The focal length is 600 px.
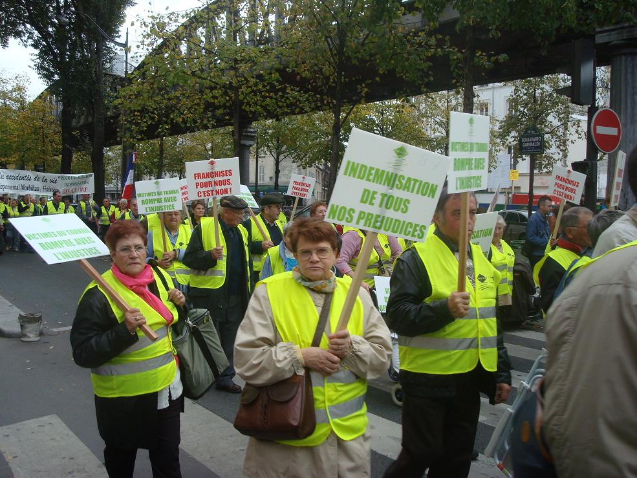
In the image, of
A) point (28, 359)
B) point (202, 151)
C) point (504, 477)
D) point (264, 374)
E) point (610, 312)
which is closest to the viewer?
point (610, 312)

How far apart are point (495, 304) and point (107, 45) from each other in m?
25.9

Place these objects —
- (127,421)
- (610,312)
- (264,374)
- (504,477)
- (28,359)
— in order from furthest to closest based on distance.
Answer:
(28,359)
(504,477)
(127,421)
(264,374)
(610,312)

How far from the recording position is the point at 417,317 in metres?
2.99

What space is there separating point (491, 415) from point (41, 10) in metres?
26.4

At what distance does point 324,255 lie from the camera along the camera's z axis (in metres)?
2.81

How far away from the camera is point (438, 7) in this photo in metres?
9.77

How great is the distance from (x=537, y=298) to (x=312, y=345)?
23.6 feet

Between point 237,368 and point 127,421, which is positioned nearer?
point 237,368

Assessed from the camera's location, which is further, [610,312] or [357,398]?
[357,398]

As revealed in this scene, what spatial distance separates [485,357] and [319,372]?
1.02m

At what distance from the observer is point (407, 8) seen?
12227mm

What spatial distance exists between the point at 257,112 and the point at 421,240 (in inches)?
639

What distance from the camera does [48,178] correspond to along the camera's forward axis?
19.4 meters

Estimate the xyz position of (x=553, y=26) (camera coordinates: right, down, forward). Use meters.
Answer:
(3.67, -3.33, 9.32)

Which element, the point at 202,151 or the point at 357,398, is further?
the point at 202,151

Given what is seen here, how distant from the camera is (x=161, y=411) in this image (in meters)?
3.24

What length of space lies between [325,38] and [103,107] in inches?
595

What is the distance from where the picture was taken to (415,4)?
10.7m

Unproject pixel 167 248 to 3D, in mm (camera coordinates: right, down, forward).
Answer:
(-1715, 103, 6781)

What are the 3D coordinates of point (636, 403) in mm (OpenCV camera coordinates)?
(723, 375, 1354)

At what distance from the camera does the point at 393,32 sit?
40.2ft

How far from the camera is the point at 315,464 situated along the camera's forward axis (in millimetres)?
2523
